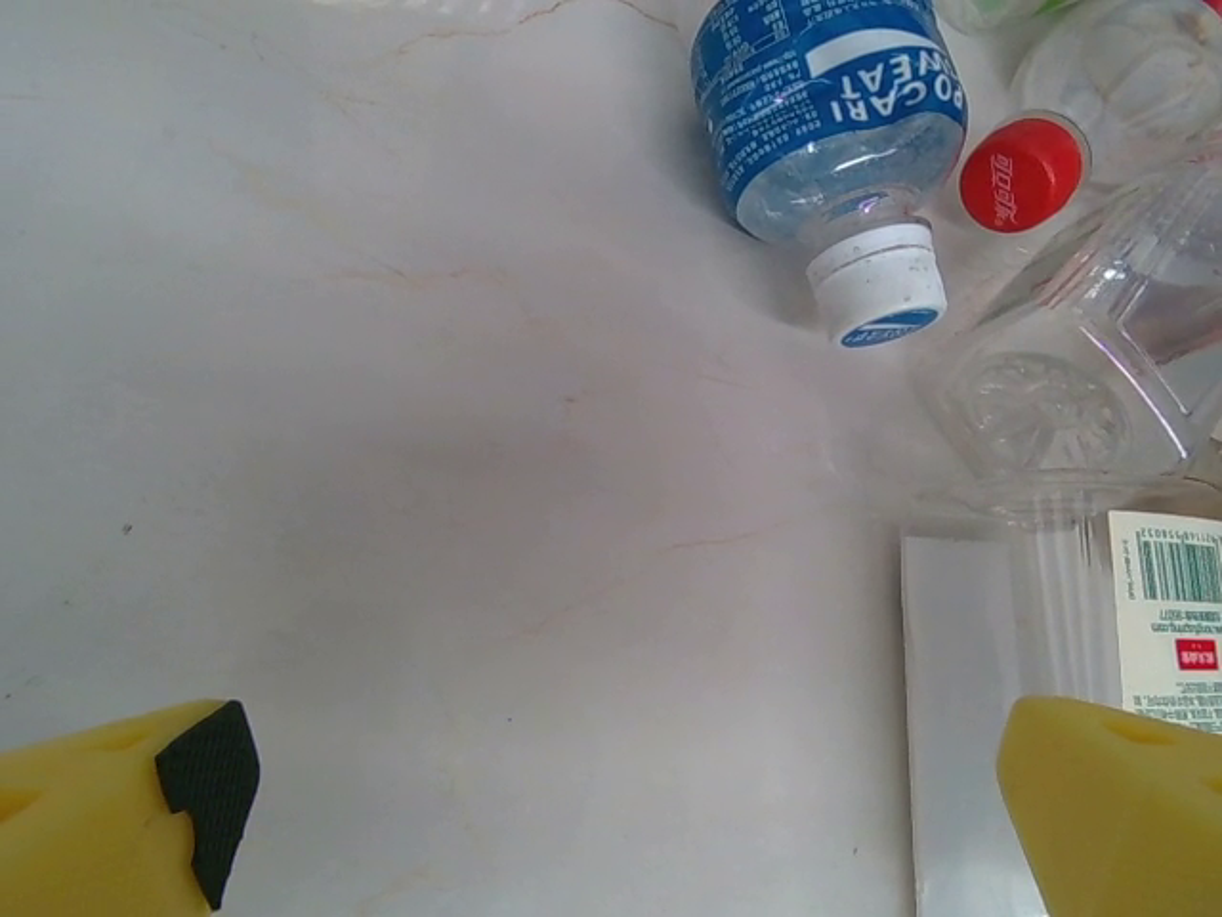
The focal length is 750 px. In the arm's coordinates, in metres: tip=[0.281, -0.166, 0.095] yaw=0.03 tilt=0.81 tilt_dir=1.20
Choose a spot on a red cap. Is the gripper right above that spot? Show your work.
Red cap: at (1020, 172)
Going straight down, the gripper lands at: (488, 712)
Offset right in the picture: about 0.140 m
Offset up in the picture: about 0.145 m
Picture right, in the arm's axes = (cos(yaw), sin(yaw)) = (cos(0.03), sin(0.03)) = (1.000, 0.030)
Picture up, in the arm's axes = (-sin(yaw), cos(yaw)) = (-0.030, 1.000)
Move = offset right * picture right + offset up * picture up = 0.140 * (1.000, 0.030) + 0.145 * (-0.030, 1.000) = (0.136, 0.149) m
Target = tip + move = (0.281, -0.166) + (0.136, 0.149) = (0.417, -0.017) m
Length of the move = sqrt(0.136^2 + 0.149^2) = 0.202 m
Lined up (within 0.02 m)? 0.202 >= 0.02, so no
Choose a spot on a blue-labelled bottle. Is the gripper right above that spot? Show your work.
Blue-labelled bottle: at (831, 96)
Going straight down, the gripper lands at: (488, 712)
Offset right in the picture: about 0.067 m
Offset up in the picture: about 0.140 m
Picture right, in the arm's axes = (cos(yaw), sin(yaw)) = (cos(0.03), sin(0.03)) = (1.000, 0.030)
Picture up, in the arm's axes = (-sin(yaw), cos(yaw)) = (-0.030, 1.000)
Move = offset right * picture right + offset up * picture up = 0.067 * (1.000, 0.030) + 0.140 * (-0.030, 1.000) = (0.063, 0.142) m
Target = tip + move = (0.281, -0.166) + (0.063, 0.142) = (0.344, -0.024) m
Length of the move = sqrt(0.063^2 + 0.142^2) = 0.155 m
Lined up (within 0.02 m)? 0.155 >= 0.02, so no
